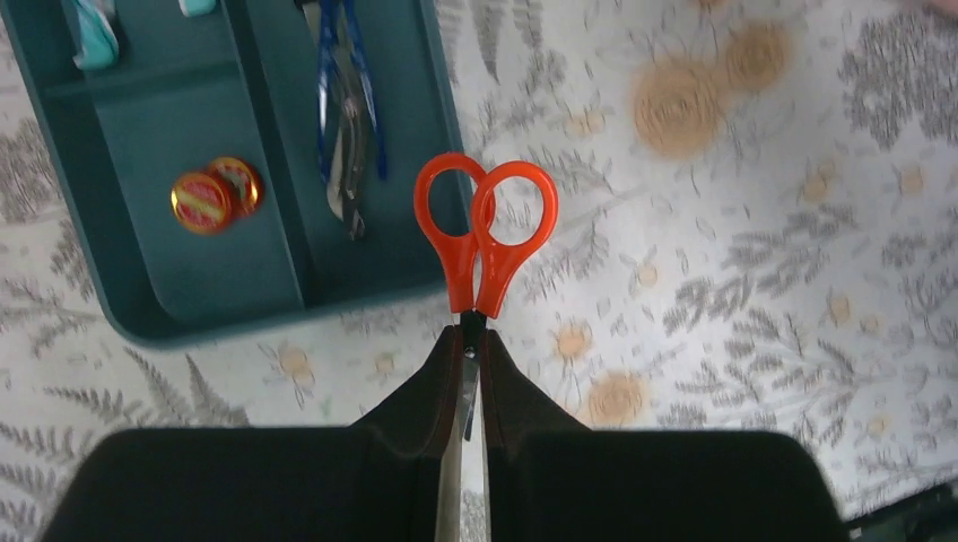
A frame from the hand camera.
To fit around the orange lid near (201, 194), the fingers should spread 2.6cm.
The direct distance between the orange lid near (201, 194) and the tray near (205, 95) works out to 4.6cm.
